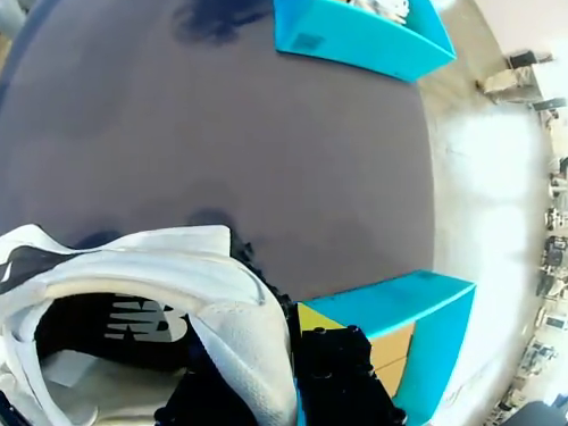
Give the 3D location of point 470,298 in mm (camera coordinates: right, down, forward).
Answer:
(331, 148, 307)

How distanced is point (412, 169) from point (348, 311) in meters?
0.30

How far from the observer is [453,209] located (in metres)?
1.60

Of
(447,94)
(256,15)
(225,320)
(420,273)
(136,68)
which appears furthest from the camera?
(447,94)

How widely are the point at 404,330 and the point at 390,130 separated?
1.354ft

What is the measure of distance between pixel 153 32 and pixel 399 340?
757 mm

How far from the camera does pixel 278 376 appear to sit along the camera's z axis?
0.06 metres

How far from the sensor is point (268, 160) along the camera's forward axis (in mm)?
334

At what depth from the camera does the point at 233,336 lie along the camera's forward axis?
0.210 feet

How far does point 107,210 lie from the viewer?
268mm

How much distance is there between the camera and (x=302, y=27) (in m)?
0.27

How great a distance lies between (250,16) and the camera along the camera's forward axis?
1.030 feet

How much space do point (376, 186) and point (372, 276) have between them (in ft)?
0.52

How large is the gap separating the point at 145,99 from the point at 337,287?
1.378 ft

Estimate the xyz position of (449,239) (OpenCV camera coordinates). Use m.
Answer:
(1.335, 0.205, 1.592)

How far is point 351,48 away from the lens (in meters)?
0.31

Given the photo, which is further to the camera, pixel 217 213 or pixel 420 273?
pixel 420 273

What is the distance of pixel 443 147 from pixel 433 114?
0.27m

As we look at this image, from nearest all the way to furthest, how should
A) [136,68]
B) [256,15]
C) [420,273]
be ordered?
1. [136,68]
2. [256,15]
3. [420,273]

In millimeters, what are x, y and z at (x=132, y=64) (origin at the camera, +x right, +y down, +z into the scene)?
(-235, -234, 264)

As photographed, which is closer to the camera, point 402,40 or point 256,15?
point 402,40

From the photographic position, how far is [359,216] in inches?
15.04
